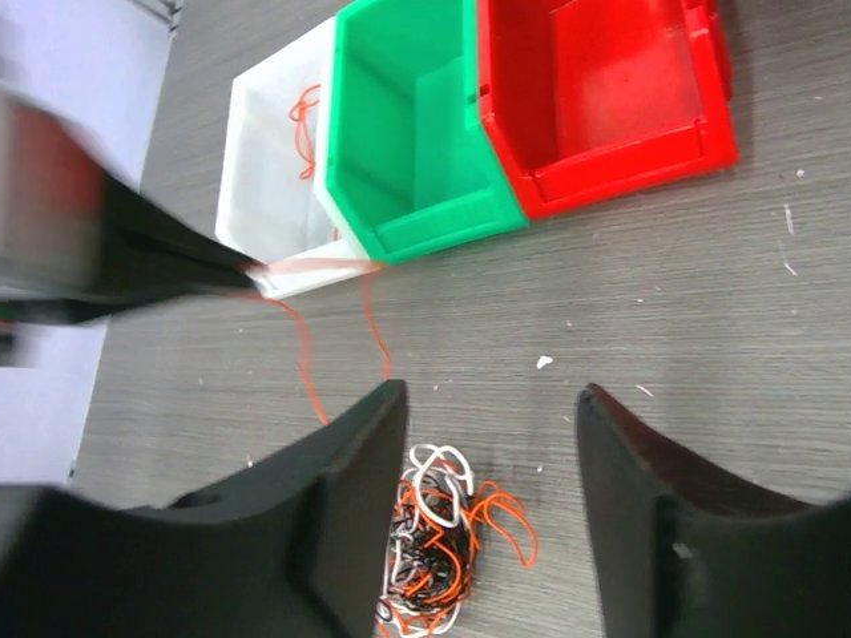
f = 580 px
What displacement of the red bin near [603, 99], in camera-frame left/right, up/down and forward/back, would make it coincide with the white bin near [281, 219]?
0.247 metres left, 0.055 metres down and 0.114 metres forward
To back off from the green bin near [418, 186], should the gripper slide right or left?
right
